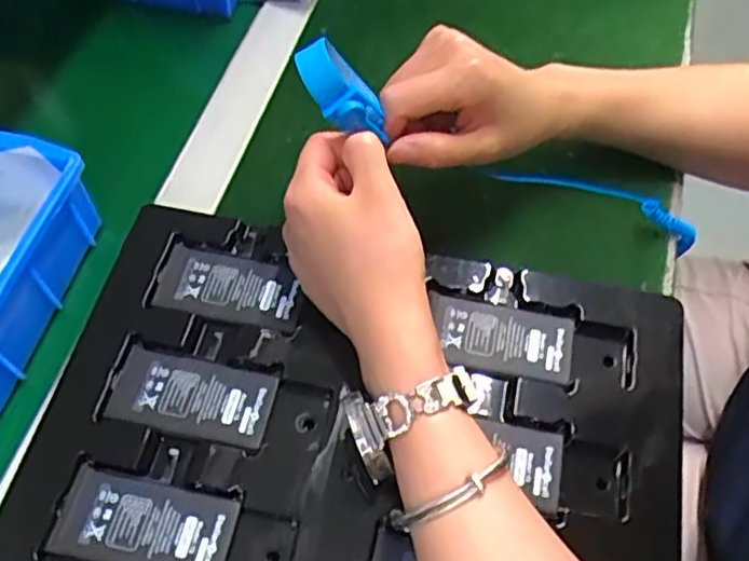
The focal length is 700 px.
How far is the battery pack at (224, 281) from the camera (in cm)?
41.4
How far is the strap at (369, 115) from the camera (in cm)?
42.2
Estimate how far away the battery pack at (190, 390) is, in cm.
38.1
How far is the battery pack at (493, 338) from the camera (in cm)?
40.2
